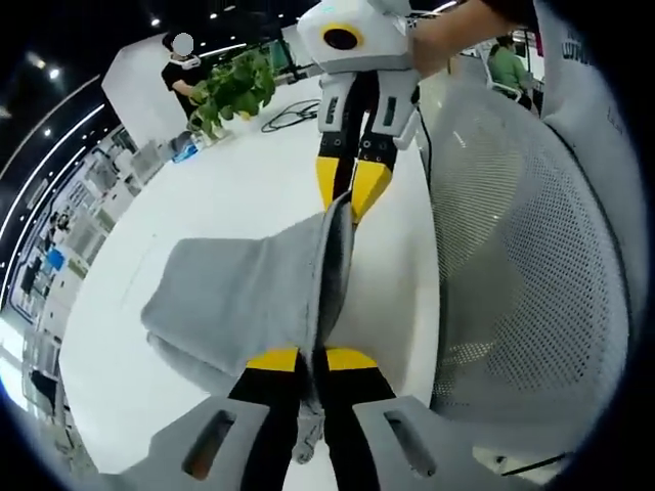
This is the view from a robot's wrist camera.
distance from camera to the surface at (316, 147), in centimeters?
44.7
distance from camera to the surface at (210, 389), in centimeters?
17.6
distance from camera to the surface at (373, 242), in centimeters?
25.8
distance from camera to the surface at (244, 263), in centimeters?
26.7
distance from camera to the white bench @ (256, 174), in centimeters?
44.2
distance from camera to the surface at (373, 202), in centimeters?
15.8
